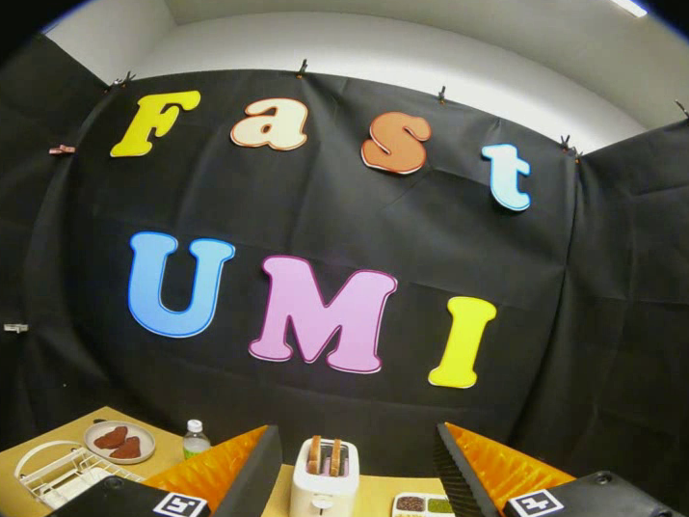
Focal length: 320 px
Operator: I'm wondering how far the white toaster at (324, 498) is from the round plate at (119, 443). [mm]
Robot: 542
Operator: the depth at pixel (312, 150)? [mm]
Robot: 833
Operator: Depth comparison between the small white tray at (424, 511) and the white toaster at (324, 498): which is farther?
Robot: small white tray
Operator: How far off is pixel (473, 93) from whoever took this picture? [mm]
Robot: 962
